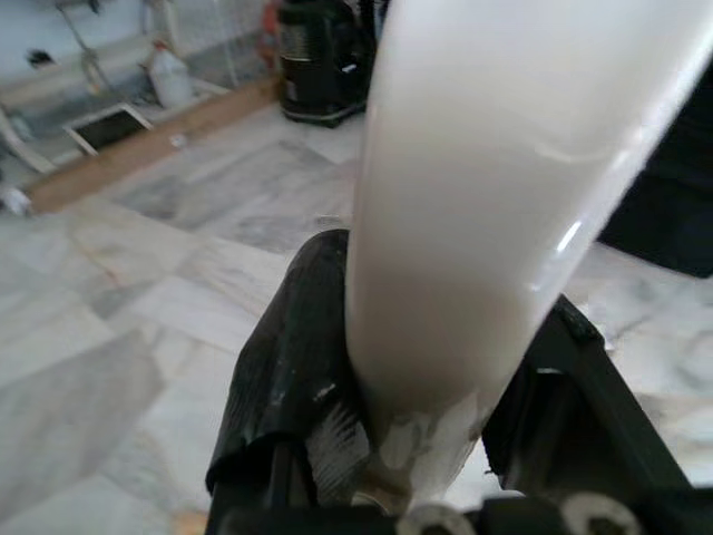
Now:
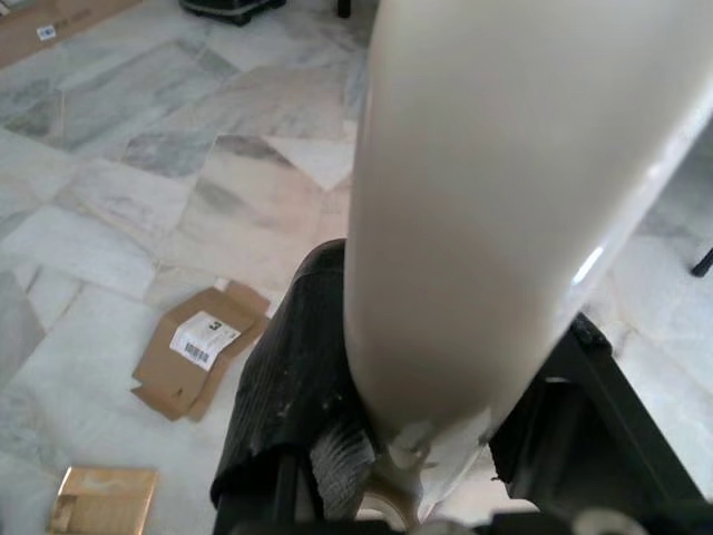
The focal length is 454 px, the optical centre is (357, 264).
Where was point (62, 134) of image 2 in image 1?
[186, 217]
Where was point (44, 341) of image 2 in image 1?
[163, 392]
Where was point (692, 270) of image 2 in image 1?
out of view
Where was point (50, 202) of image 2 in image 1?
[173, 273]
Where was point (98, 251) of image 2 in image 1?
[212, 314]
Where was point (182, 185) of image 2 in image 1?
[284, 259]
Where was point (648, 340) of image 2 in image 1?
out of view
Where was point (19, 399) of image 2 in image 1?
[141, 443]
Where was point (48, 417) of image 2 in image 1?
[164, 461]
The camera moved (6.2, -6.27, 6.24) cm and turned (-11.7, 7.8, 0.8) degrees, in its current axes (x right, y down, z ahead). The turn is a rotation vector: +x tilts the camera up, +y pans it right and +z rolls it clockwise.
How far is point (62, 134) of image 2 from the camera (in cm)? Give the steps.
Same point in image 1: (186, 217)
Lens distortion: small
Corrected for the turn = (186, 217) rotated by (11.7, -7.8, -0.8) degrees = (100, 116)
Shift in x = 100 - 62 = 38 px
Pixels from centre = 100 - 357 = -257 px
Depth = (focal length × move right - pixels from centre × move ahead) / shift = (454 × 6.2 - (-257) × 6.24) / 38 = (2814.8 - (-1603.68)) / 38 = 4418.48 / 38 = 116.3 cm
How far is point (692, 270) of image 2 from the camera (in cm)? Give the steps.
Same point in image 1: out of view, so can't triangulate
Estimated depth ≈ 96.5 cm
